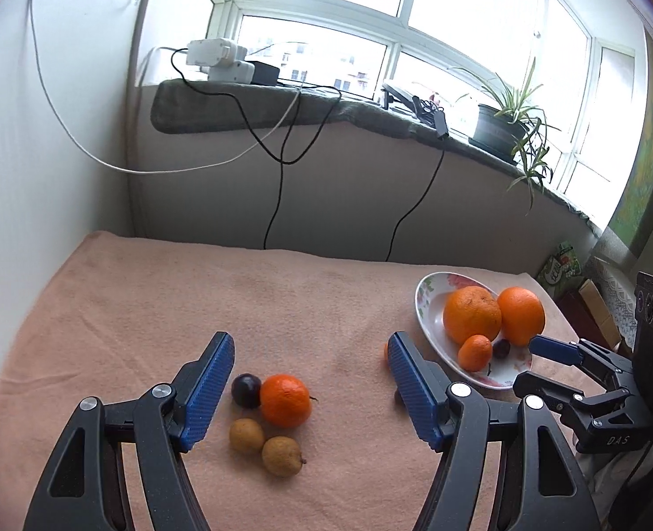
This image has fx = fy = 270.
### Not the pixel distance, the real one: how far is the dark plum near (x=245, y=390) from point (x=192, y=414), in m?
The distance is about 0.121 meters.

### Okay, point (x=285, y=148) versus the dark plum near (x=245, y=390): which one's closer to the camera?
The dark plum near (x=245, y=390), I think.

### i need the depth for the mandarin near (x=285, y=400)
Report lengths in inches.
The depth is 6.4 inches.

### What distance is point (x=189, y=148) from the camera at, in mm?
It's 361 millimeters away.

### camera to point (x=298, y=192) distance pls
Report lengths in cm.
Estimated at 43.8 centimeters.

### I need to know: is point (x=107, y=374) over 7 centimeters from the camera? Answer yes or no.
yes

